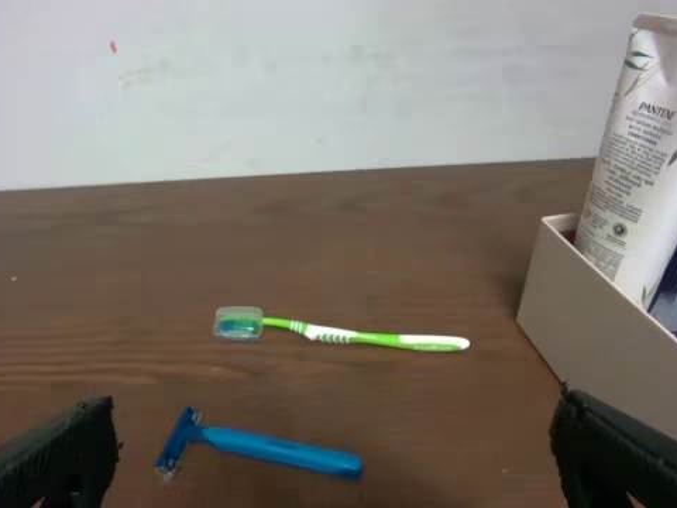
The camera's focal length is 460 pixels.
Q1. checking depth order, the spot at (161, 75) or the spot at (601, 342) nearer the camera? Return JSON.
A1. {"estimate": "spot at (601, 342)"}

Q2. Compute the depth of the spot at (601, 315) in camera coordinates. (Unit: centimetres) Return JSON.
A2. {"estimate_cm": 25.7}

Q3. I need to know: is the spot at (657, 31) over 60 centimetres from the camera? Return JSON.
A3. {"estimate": false}

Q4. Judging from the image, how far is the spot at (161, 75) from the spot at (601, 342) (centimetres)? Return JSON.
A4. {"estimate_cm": 50.4}

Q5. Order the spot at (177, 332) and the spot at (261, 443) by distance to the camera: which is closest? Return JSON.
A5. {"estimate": "spot at (261, 443)"}

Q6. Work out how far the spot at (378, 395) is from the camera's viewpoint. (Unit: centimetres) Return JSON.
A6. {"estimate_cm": 30.2}

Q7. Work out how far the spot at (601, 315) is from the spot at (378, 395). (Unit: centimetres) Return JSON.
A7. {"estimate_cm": 14.1}

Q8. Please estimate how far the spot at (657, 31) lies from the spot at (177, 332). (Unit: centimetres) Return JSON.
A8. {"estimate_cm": 35.4}

